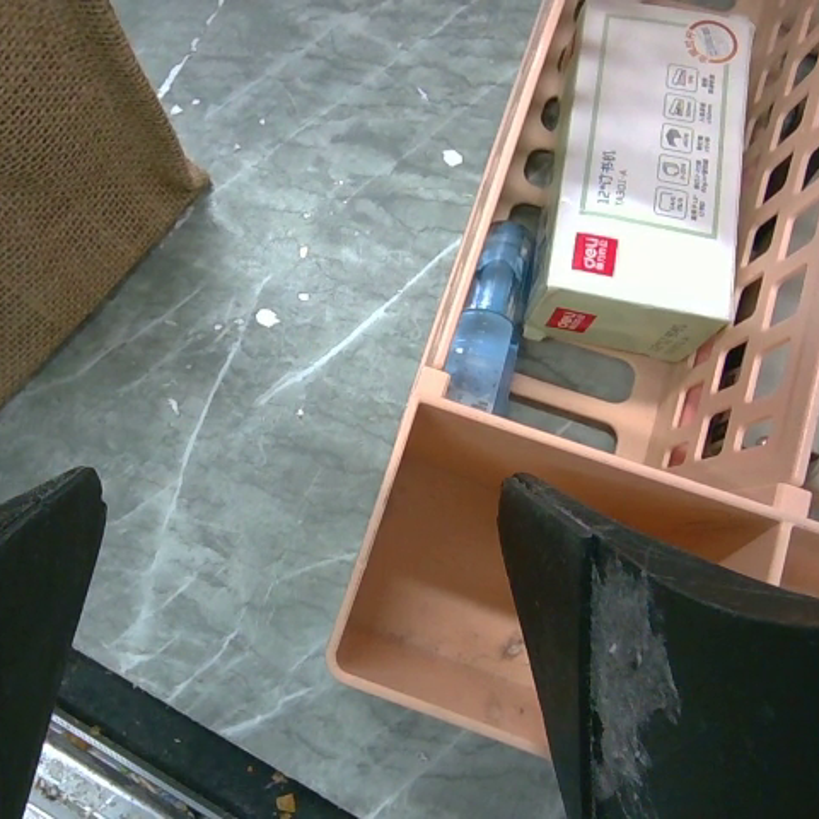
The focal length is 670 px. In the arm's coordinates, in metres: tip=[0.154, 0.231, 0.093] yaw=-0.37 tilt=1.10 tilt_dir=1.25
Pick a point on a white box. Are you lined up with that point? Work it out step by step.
White box: pixel (637, 256)
Where the gripper would land if lowered vertically: (336, 506)
Gap right in the picture ~ 0.092 m
Gap up in the picture ~ 0.071 m
Picture right, in the arm's axes = (cos(yaw), sin(yaw)) = (cos(-0.37), sin(-0.37)) = (0.932, -0.362)
Picture up, in the arm's axes = (-sin(yaw), cos(yaw)) = (0.362, 0.932)
Move = gap right * picture right + gap up * picture up = 0.092 * (0.932, -0.362) + 0.071 * (0.362, 0.932) = (0.111, 0.033) m
New position = tip + move = (0.154, 0.231) + (0.111, 0.033) = (0.265, 0.264) m
Length of the move = sqrt(0.111**2 + 0.033**2) = 0.116 m
Lined up (within 0.02 m)? 0.116 >= 0.02, so no
